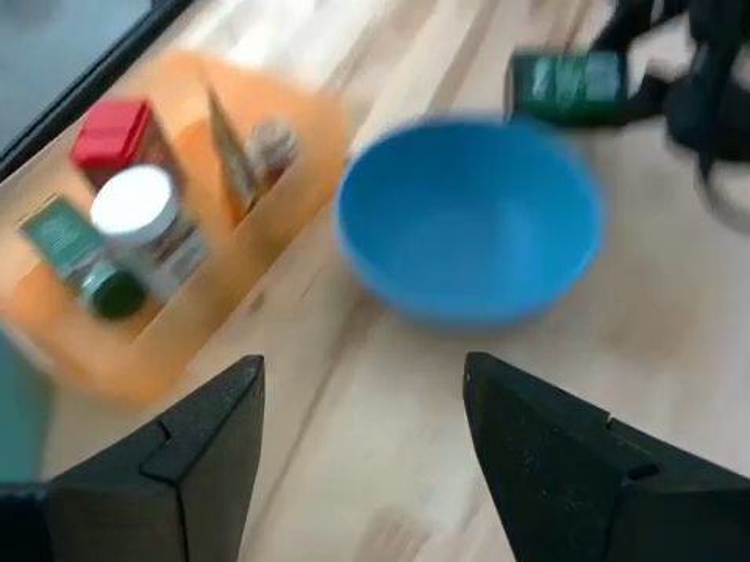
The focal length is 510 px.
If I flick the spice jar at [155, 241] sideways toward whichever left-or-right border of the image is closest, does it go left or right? Left.
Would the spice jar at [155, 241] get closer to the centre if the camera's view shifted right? No.
